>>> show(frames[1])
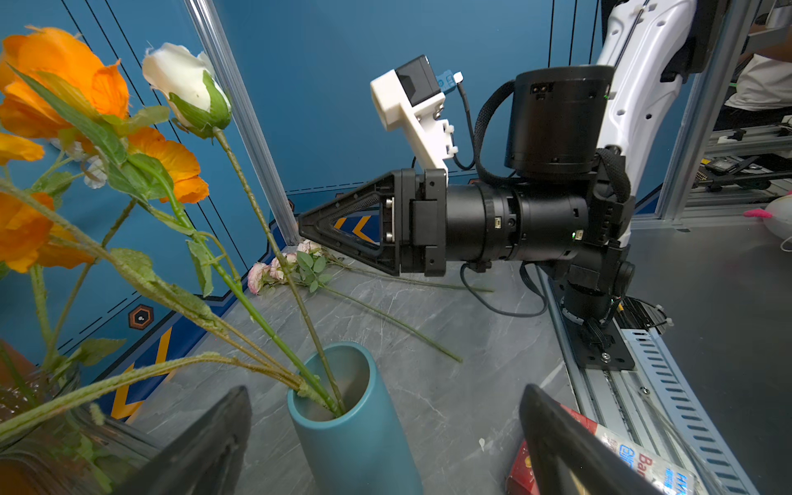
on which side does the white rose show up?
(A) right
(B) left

B

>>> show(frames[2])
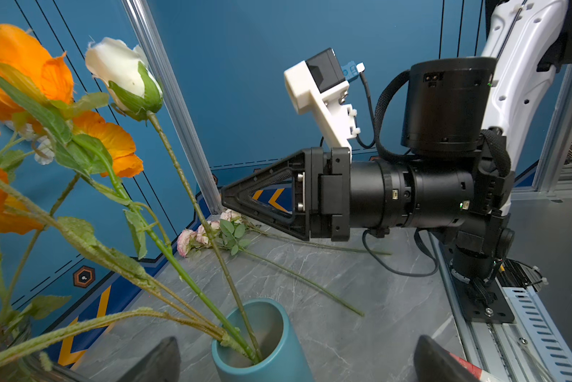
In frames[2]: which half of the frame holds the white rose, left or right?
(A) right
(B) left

B

